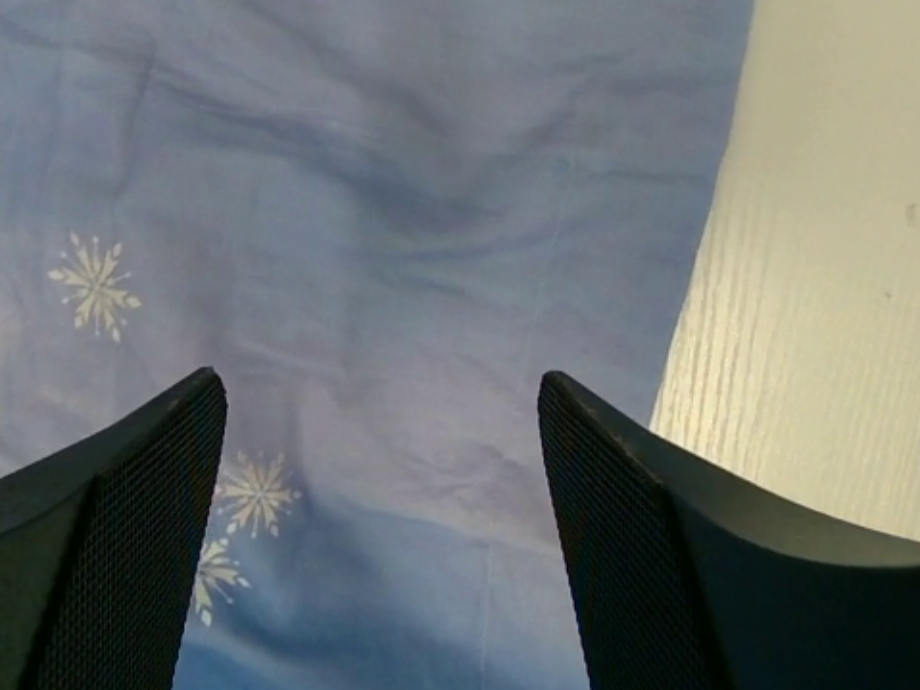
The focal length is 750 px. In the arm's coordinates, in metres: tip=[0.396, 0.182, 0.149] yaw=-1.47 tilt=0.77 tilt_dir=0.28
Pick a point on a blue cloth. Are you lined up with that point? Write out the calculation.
Blue cloth: at (381, 104)
Spot straight below the gripper: (442, 302)
Gap right in the picture ≈ -0.022 m
Gap up in the picture ≈ 0.070 m
Picture right, in the arm's axes = (cos(yaw), sin(yaw)) = (cos(-1.47), sin(-1.47)) = (0.101, -0.995)
Picture up, in the arm's axes = (-sin(yaw), cos(yaw)) = (0.995, 0.101)
Move = gap right × picture right + gap up × picture up = -0.022 × (0.101, -0.995) + 0.070 × (0.995, 0.101) = (0.067, 0.029) m
Goal = tip + move = (0.396, 0.182) + (0.067, 0.029) = (0.463, 0.211) m
Distance to move = √(0.067² + 0.029²) = 0.073 m
Lined up (within 0.02 m)? 0.073 ≥ 0.02, so no
